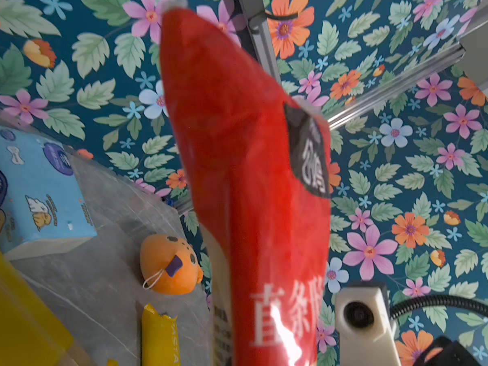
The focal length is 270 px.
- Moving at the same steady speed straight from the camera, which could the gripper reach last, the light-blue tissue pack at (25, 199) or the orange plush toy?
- the orange plush toy
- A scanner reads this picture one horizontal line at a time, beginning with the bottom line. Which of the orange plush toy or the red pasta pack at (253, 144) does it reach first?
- the orange plush toy
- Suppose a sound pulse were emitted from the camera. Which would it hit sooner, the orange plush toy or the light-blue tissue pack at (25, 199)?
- the light-blue tissue pack
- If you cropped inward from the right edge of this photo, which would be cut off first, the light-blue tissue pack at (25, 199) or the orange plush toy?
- the orange plush toy
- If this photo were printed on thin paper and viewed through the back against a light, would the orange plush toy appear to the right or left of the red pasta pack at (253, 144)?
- right
